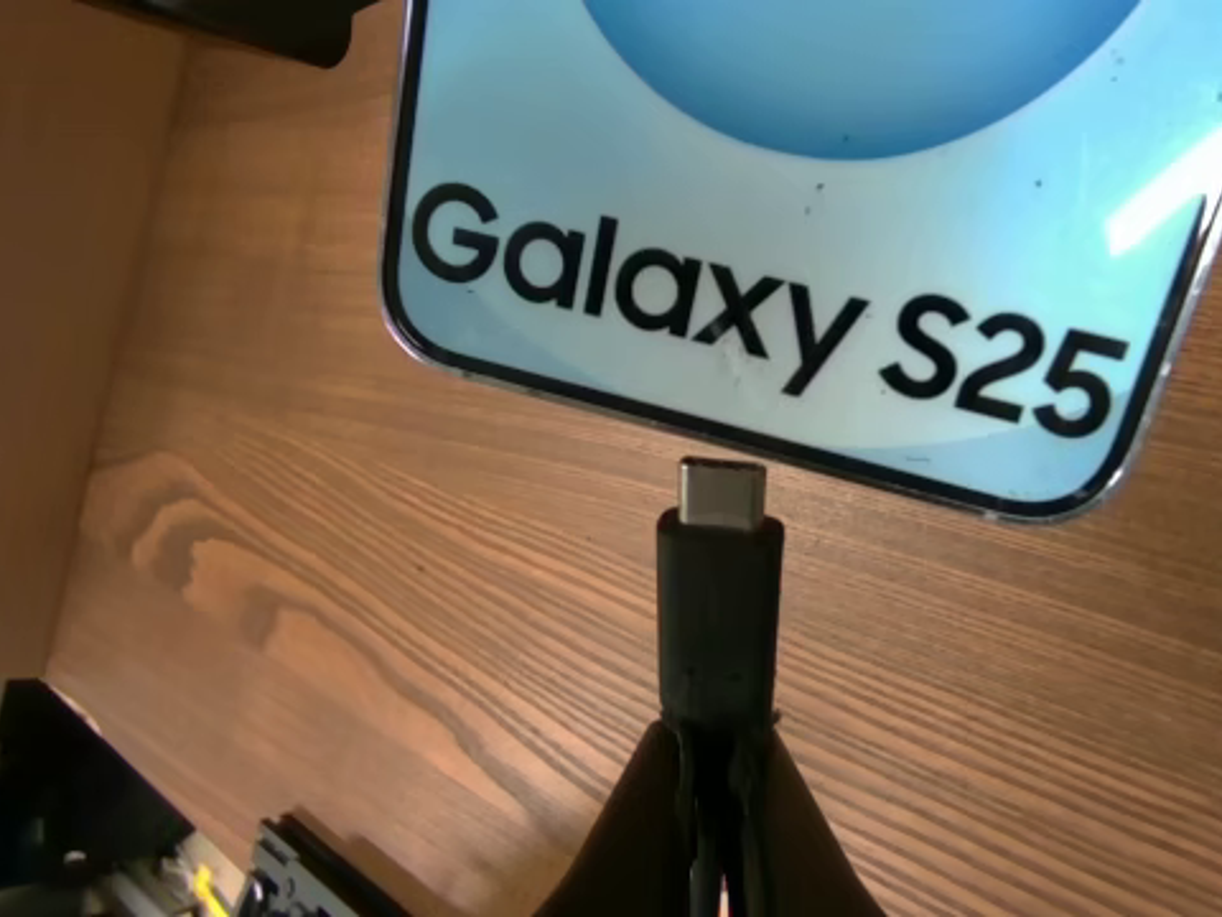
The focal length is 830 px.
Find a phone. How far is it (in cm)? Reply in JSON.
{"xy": [810, 230], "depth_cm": 6.9}
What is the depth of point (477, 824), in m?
0.436
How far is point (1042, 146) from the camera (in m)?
0.064
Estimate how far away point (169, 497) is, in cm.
65.4
